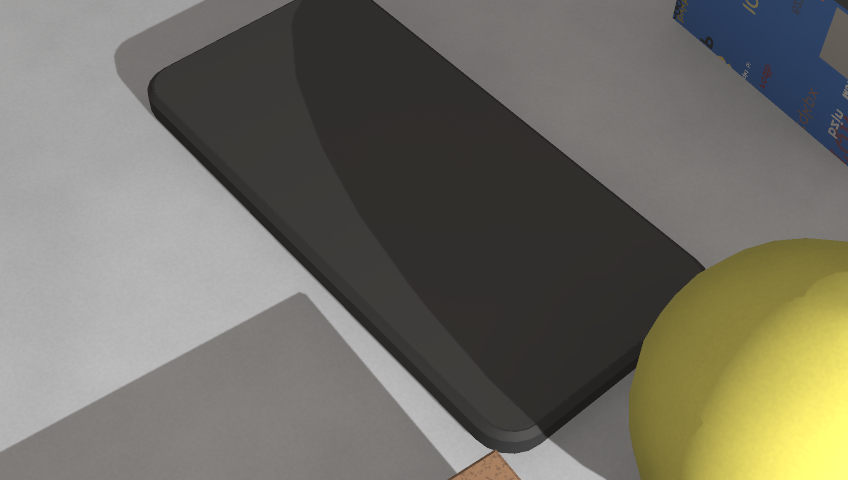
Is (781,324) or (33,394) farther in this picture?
(33,394)

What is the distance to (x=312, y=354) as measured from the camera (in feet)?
0.891

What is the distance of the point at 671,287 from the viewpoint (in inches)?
10.80

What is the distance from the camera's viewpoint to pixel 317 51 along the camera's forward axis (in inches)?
12.67

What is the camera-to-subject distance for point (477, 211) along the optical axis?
0.944ft

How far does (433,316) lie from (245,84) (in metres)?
0.088

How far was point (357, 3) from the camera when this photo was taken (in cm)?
33.4

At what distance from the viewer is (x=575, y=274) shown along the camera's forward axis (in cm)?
27.6

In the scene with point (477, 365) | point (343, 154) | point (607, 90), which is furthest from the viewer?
point (607, 90)

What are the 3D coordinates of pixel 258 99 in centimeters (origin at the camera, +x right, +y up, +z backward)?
(-4.3, 3.6, -31.0)

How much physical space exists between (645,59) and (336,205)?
103 mm

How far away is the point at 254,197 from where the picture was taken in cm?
29.0

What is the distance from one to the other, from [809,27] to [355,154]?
117mm

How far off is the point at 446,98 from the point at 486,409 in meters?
0.093

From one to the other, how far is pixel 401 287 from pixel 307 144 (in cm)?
5.0

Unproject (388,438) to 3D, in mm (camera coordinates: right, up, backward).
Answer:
(-8, -43, -258)

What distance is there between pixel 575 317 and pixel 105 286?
10.9 cm

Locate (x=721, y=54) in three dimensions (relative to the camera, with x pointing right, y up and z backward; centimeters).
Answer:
(8.2, 5.1, -33.2)

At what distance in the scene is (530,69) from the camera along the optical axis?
33.1 centimetres

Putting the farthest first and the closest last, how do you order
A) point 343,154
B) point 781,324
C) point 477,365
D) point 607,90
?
point 607,90
point 343,154
point 477,365
point 781,324

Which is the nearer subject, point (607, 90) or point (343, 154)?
point (343, 154)

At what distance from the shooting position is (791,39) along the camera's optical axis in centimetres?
30.6
